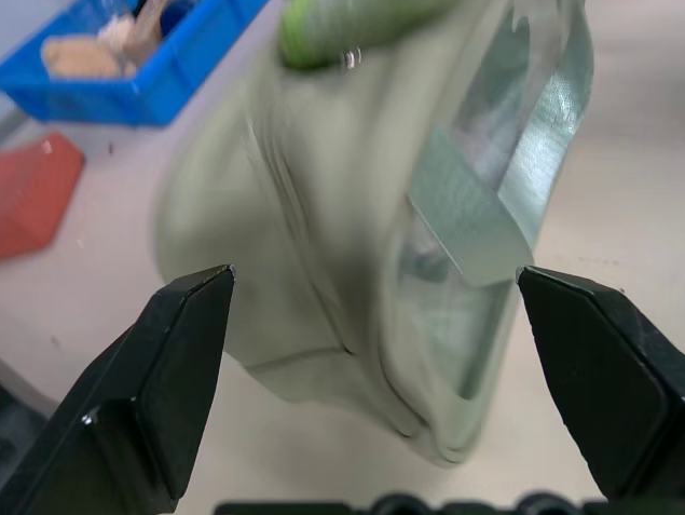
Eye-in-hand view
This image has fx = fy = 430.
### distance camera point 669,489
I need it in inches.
2.4in.

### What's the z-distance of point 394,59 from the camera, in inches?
4.3in.

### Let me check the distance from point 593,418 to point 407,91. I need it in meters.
0.082m.

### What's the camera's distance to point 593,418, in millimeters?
75mm.

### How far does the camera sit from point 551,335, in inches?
3.6in.

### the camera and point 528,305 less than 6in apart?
Yes.

